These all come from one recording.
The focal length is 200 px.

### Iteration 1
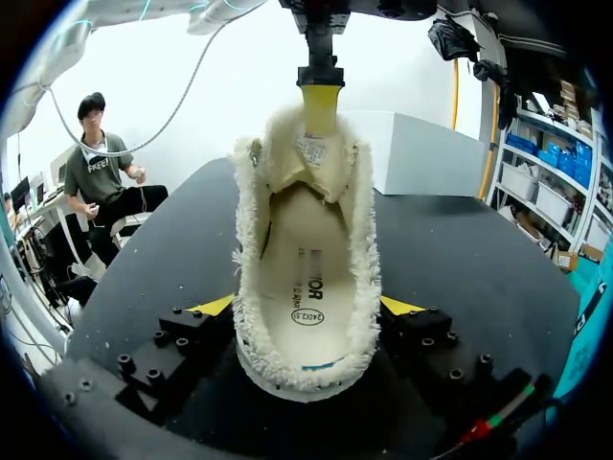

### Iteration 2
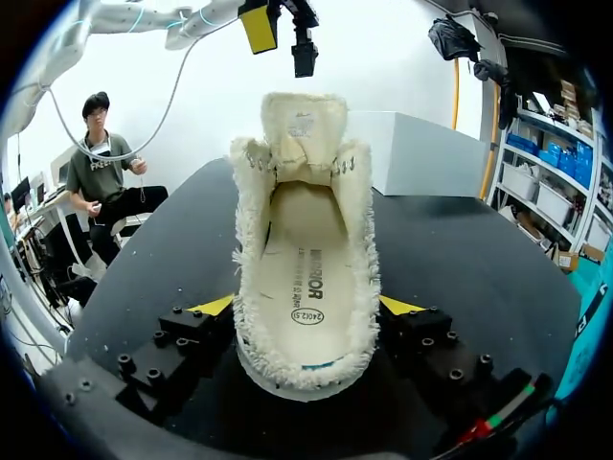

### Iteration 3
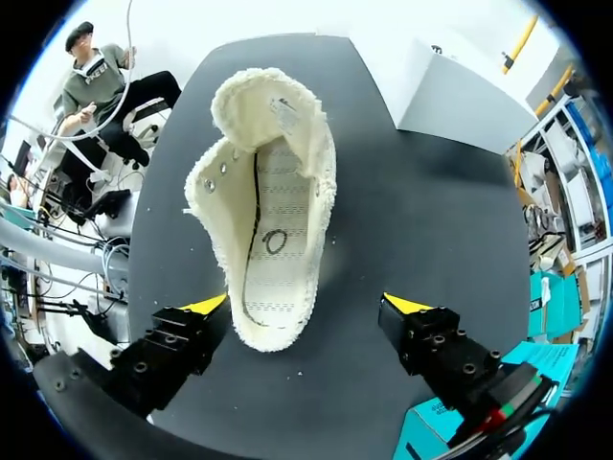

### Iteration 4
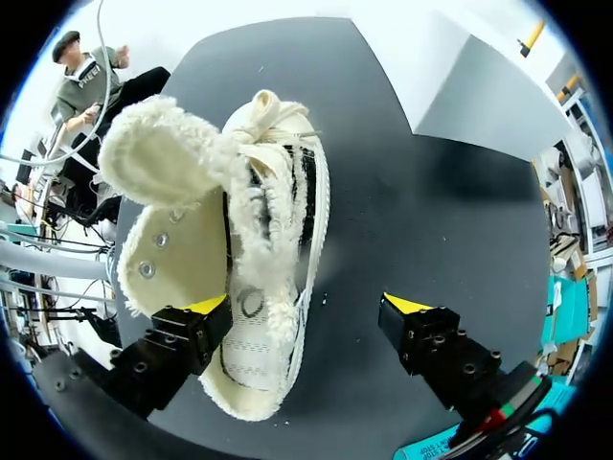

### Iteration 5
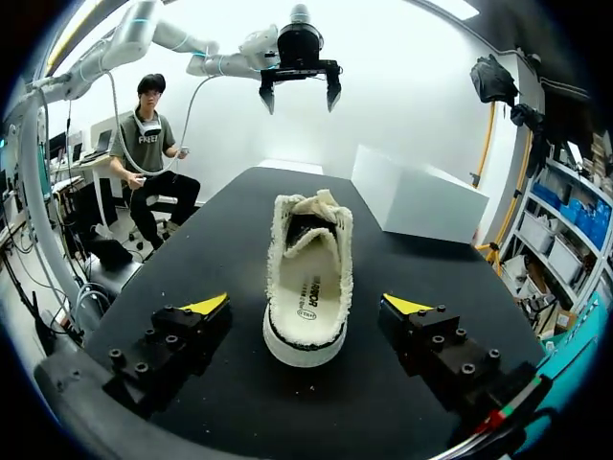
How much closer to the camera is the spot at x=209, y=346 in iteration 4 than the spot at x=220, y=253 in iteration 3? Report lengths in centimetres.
6.0 cm

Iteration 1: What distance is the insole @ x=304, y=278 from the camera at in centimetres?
12.6 cm

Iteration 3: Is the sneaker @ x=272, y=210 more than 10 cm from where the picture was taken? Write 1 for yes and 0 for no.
1

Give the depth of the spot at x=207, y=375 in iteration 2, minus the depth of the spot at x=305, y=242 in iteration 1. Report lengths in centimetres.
-8.6 cm

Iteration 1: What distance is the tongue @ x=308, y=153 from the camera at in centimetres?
13.7 cm

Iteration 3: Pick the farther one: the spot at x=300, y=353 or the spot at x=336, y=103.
the spot at x=336, y=103

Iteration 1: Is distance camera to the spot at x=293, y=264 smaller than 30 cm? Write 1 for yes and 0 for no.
1

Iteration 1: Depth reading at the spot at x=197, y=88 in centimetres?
101.0 cm

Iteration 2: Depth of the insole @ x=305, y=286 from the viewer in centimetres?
12.2 cm

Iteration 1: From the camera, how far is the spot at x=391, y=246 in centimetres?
19.7 cm

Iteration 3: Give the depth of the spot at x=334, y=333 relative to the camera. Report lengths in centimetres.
18.2 cm

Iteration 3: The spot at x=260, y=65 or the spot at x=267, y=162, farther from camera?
the spot at x=260, y=65

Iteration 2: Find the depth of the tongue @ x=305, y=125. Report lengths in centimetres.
15.6 cm

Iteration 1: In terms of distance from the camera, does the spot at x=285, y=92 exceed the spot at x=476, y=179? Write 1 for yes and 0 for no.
1

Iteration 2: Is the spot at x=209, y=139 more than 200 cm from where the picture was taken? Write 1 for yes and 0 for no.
0

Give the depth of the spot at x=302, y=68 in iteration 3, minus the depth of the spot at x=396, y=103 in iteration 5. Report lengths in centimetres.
-94.6 cm

